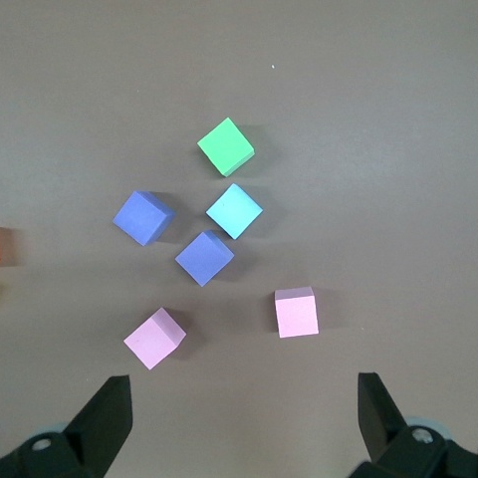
the green block located at (x=224, y=144) in-plane end effector correction: 52 millimeters left / 152 millimeters up
gripper advance to level with the green block located at (x=224, y=144): 418 millimeters
